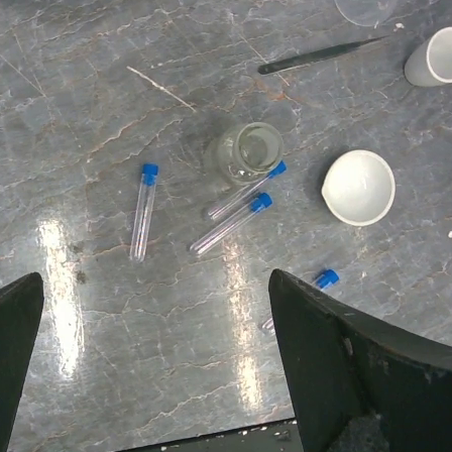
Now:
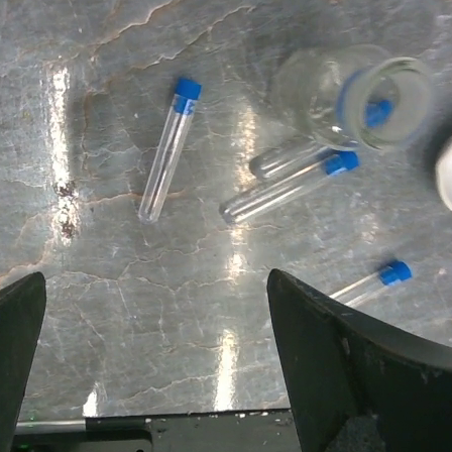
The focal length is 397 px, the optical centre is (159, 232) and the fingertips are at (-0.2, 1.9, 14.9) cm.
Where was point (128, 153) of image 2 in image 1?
[117, 216]
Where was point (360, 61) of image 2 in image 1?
[238, 131]
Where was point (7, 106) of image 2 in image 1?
[36, 196]
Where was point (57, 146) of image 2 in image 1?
[69, 219]
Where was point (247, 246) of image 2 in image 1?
[213, 273]
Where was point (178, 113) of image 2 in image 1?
[146, 185]
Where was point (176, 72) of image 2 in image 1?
[141, 162]
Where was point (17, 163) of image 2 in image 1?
[44, 234]
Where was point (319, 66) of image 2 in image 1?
[222, 141]
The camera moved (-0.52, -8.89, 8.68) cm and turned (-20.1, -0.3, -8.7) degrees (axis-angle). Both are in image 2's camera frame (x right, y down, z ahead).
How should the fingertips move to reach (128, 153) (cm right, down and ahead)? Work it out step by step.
In image 1: (117, 216)
Lens distortion: small
Without the rotation = (117, 216) rotated by (20.1, 0.3, 8.7) degrees = (130, 62)
Shift in y = 62 − 153 = -91 px
Pixels from centre = 62 − 232 = -170 px
Depth = (focal length × move down − pixels from centre × move ahead) ÷ shift = (397 × (-8.89) − (-170) × 8.68) ÷ (-91) = (-3529.33 − (-1475.6)) ÷ (-91) = -2053.73 ÷ (-91) = 22.6 cm
Right of the camera = (x − centre x) × depth ÷ focal length = (128 − 159) × 22.6 ÷ 397 = -1.8 cm
Down from the camera = (y − centre y) × depth ÷ focal length = (153 − 232) × 22.6 ÷ 397 = -4.5 cm
From the fingertips = (right, down, depth) − fingertips = (-1.8, -4.5, 22.6) − (-0.2, 1.9, 14.9) = (-1.6, -6.4, 7.7) cm
Between the fingers? no
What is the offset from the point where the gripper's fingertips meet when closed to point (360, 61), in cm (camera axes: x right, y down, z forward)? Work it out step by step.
In image 1: (238, 131)
Lens distortion: small
Without the rotation = (238, 131) rotated by (20.1, 0.3, 8.7) degrees = (282, -22)
Shift in y = -22 − 61 = -83 px
Pixels from centre = -22 − 232 = -254 px
Depth = (focal length × move down − pixels from centre × move ahead) ÷ shift = (397 × (-8.89) − (-254) × 8.68) ÷ (-83) = (-3529.33 − (-2204.72)) ÷ (-83) = -1324.61 ÷ (-83) = 16.0 cm
Right of the camera = (x − centre x) × depth ÷ focal length = (360 − 159) × 16.0 ÷ 397 = 8.1 cm
Down from the camera = (y − centre y) × depth ÷ focal length = (61 − 232) × 16.0 ÷ 397 = -6.9 cm
From the fingertips = (right, down, depth) − fingertips = (8.1, -6.9, 16.0) − (-0.2, 1.9, 14.9) = (8.3, -8.8, 1.1) cm
Between the fingers? no
